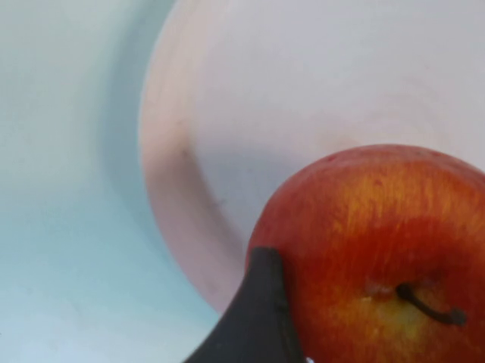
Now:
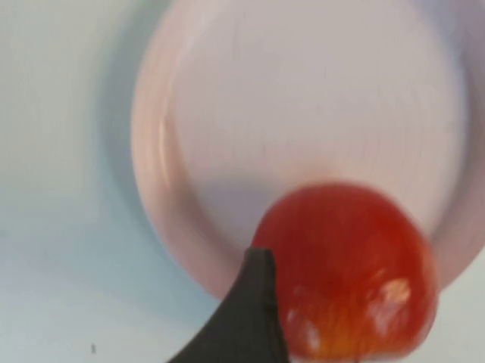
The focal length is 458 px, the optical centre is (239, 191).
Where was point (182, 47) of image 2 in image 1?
[187, 74]
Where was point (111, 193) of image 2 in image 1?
[135, 249]
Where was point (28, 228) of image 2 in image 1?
[54, 295]
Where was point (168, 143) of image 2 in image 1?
[190, 188]
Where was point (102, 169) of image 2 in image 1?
[121, 225]
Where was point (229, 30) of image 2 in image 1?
[242, 42]
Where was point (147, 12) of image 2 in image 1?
[139, 34]
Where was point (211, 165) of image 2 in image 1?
[244, 207]
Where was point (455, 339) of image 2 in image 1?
out of view
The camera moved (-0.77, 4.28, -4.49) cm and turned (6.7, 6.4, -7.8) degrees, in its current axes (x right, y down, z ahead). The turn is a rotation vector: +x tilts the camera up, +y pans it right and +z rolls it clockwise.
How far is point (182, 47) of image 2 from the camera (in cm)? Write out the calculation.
Match in image 1: (187, 74)
Lens distortion: small
Corrected for the turn = (187, 74) rotated by (-6.7, -6.4, 7.8) degrees = (149, 119)
Parallax in y = 119 − 47 = 72 px
Pixels from centre = 119 − 191 = -72 px
Depth = (focal length × move down − pixels from centre × move ahead) ÷ parallax = (458 × 4.28 − (-72) × (-4.49)) ÷ 72 = (1960.24 − 323.28) ÷ 72 = 1636.96 ÷ 72 = 22.7 cm
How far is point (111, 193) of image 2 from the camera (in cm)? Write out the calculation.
Match in image 1: (135, 249)
Lens distortion: small
Corrected for the turn = (135, 249) rotated by (-6.7, -6.4, 7.8) degrees = (66, 288)
Parallax in y = 288 − 193 = 95 px
Pixels from centre = 288 − 191 = 97 px
Depth = (focal length × move down − pixels from centre × move ahead) ÷ parallax = (458 × 4.28 − 97 × (-4.49)) ÷ 95 = (1960.24 − (-435.53)) ÷ 95 = 2395.77 ÷ 95 = 25.2 cm
